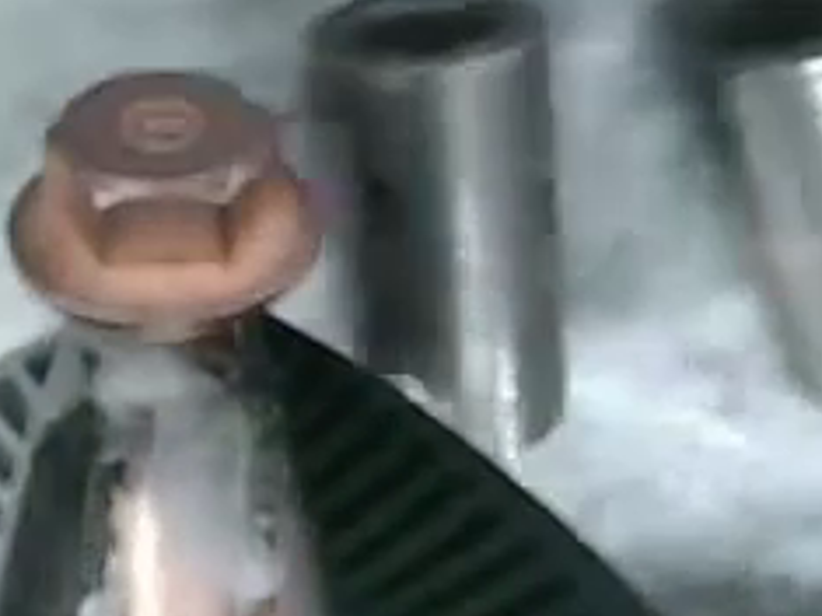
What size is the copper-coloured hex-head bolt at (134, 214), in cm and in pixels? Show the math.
Physical span: about 2.1 cm
Endpoints: (17, 265), (280, 151)
Span in pixels = sqrt((280 - 17)^2 + (265 - 151)^2) = 287 px
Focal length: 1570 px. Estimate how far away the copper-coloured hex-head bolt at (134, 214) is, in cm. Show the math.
Distance from the camera = focal length * physical span / span in pixels = 1570 * 2.1 / 287 = 11.5 cm
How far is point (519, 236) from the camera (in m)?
0.125
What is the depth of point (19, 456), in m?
0.108
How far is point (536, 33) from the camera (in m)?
0.118
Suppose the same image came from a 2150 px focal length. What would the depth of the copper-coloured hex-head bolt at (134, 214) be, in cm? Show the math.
Distance from the camera = focal length * physical span / span in pixels = 2150 * 2.1 / 287 = 15.7 cm
